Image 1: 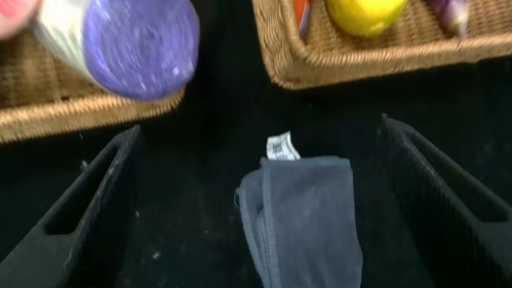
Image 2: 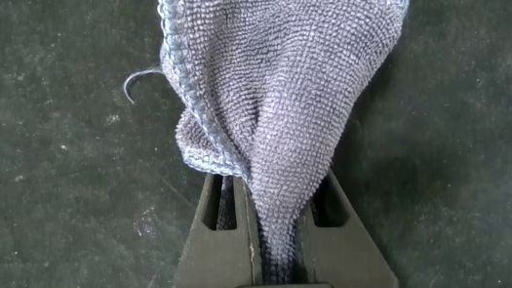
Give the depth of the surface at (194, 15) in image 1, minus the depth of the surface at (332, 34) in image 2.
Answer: 3.2 inches
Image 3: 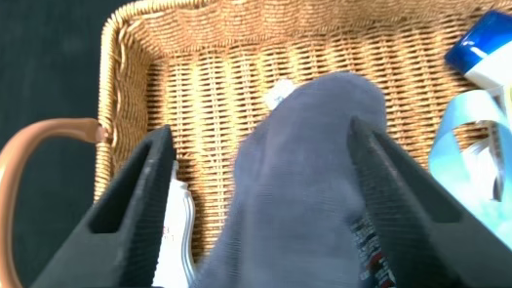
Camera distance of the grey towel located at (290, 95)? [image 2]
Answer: 3.5 inches
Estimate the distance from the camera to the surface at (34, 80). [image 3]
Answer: 11.6 inches
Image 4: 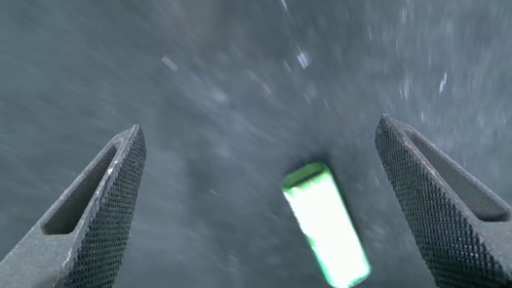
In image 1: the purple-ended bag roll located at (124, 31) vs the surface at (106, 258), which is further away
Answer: the purple-ended bag roll located at (124, 31)
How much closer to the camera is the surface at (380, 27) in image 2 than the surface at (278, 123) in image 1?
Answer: 7.6 inches
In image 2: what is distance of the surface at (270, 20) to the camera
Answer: 3.6 inches
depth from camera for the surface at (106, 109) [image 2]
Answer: 4.5 inches
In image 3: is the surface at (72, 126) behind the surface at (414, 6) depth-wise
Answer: no
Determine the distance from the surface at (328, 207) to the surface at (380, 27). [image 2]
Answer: 2.1 inches
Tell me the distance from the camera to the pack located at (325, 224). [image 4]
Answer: 7.7 inches
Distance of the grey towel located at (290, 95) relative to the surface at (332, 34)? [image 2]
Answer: 0.8 inches
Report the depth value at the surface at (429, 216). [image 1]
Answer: 3.6 inches
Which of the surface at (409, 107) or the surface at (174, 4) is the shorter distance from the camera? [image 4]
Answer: the surface at (174, 4)
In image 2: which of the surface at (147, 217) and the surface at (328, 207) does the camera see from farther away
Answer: the surface at (147, 217)
